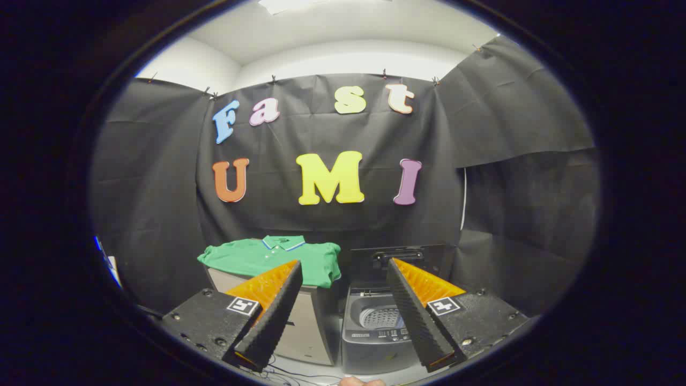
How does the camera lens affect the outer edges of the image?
The wide-angle lens leaves a dark, rounded border around the view.
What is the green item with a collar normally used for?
Wearing as clothing
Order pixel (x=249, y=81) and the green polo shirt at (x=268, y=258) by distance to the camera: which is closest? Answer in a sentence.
The nearer one is the green polo shirt at (x=268, y=258).
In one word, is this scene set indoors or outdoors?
Indoors
